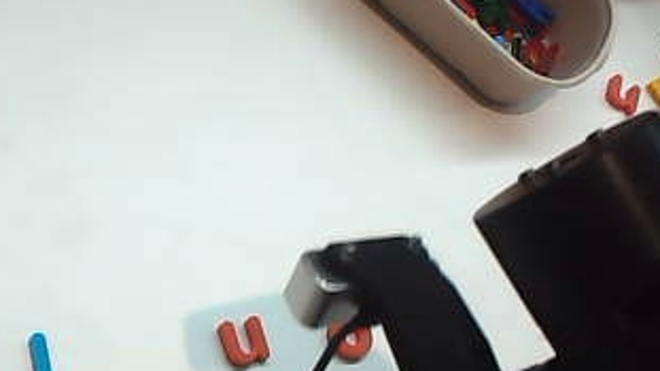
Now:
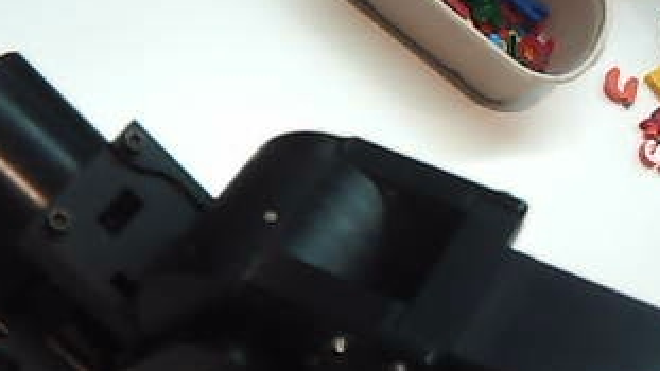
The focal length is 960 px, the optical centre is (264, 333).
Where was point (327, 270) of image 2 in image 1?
moved
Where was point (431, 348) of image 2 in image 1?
moved
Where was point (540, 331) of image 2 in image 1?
moved
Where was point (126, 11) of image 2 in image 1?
out of view
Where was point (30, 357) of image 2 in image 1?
moved
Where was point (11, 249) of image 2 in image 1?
moved
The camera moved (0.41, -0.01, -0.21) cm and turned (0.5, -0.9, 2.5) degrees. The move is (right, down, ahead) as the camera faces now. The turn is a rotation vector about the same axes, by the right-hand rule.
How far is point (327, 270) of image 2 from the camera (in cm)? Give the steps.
Same point in image 1: it moved, so can't triangulate
Depth: about 21.1 cm
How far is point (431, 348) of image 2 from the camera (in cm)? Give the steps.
Same point in image 1: it moved, so can't triangulate
Depth: about 20.0 cm
